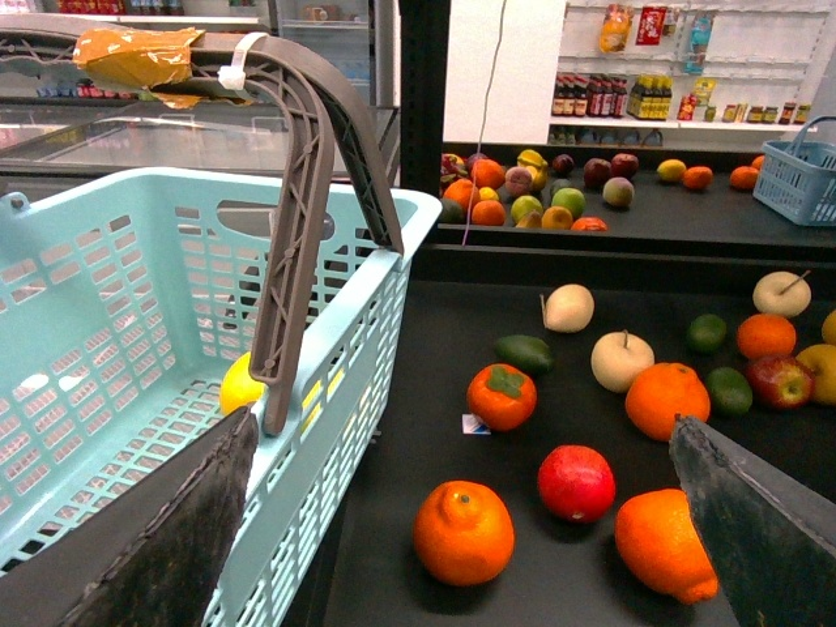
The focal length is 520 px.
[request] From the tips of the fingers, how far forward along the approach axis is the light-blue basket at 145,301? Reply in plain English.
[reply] The axial distance from the jaws to the light-blue basket at 145,301 is 333 mm.
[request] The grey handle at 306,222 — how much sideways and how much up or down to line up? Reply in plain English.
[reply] The in-plane displacement between the gripper axis and the grey handle at 306,222 amounts to 47 mm to the left and 8 mm up.
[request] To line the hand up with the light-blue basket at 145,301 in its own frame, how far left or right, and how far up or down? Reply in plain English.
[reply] In the gripper's own frame, pointing the fingers straight at the light-blue basket at 145,301 calls for a shift of 251 mm to the left and 149 mm down.
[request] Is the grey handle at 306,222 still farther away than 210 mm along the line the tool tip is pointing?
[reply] no
